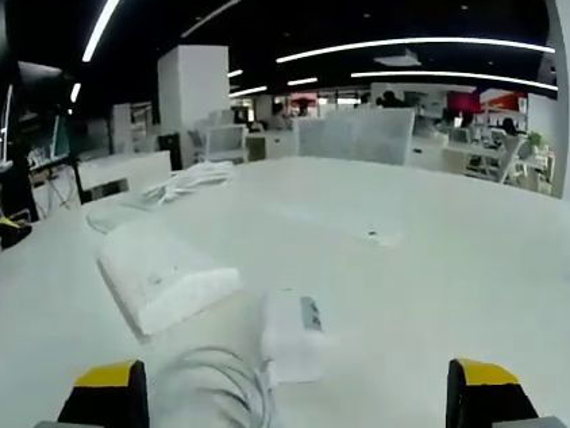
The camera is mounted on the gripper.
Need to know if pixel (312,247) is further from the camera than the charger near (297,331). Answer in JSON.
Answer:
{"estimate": true}
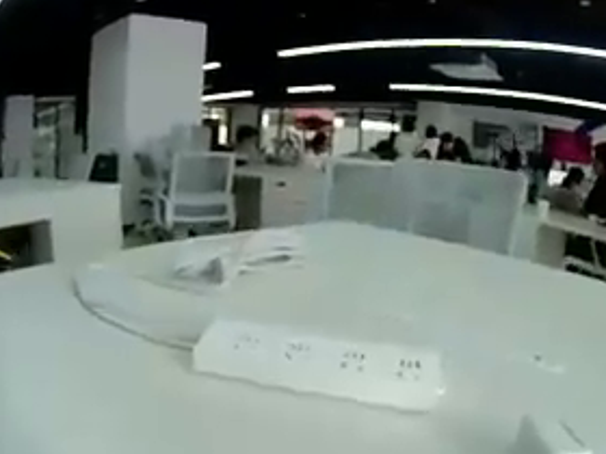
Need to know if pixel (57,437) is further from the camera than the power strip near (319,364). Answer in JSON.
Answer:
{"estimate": false}
